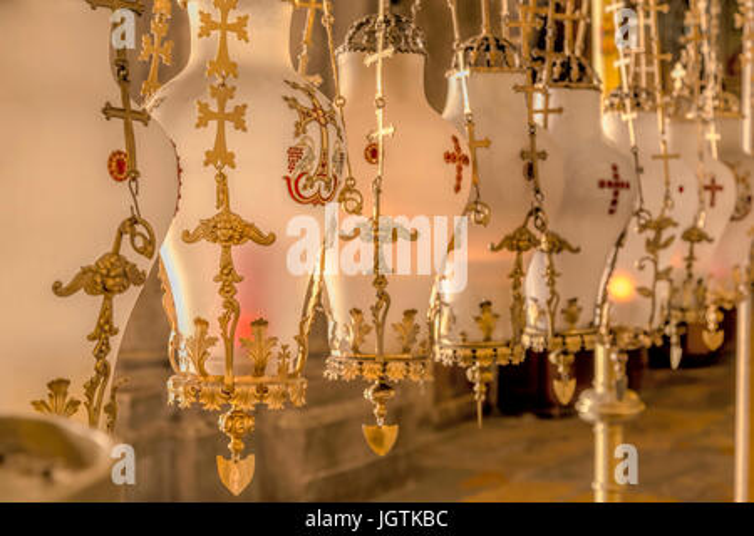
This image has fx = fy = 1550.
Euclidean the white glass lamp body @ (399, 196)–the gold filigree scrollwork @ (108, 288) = 0.41 metres.
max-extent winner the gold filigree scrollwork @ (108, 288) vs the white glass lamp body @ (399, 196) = The white glass lamp body.
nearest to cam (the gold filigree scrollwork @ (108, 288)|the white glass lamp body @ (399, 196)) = The gold filigree scrollwork.
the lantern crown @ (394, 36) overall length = 0.09 metres.
